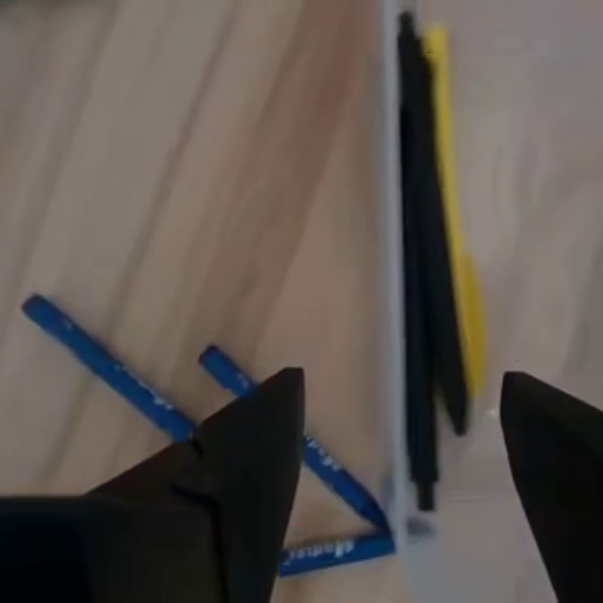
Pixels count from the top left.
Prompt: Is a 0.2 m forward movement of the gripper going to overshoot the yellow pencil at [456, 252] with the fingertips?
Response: yes

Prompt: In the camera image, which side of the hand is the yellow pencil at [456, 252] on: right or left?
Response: right

